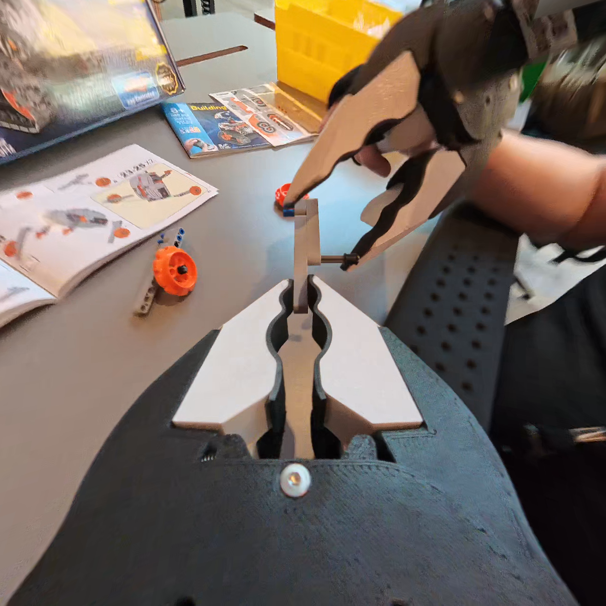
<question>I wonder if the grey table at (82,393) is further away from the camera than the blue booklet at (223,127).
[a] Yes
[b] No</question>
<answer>[b] No</answer>
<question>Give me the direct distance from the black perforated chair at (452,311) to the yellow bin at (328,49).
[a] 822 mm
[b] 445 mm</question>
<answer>[b] 445 mm</answer>
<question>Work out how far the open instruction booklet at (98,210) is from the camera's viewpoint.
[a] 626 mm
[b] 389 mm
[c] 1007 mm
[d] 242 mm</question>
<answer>[d] 242 mm</answer>
